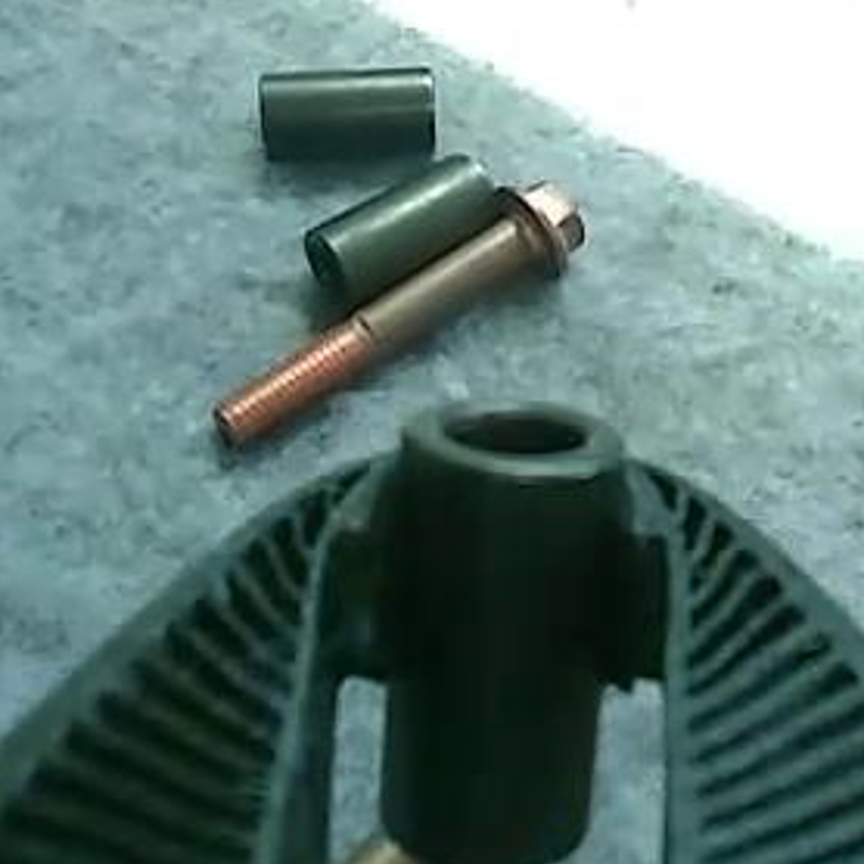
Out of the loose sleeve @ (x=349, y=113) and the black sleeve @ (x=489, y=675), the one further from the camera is the loose sleeve.
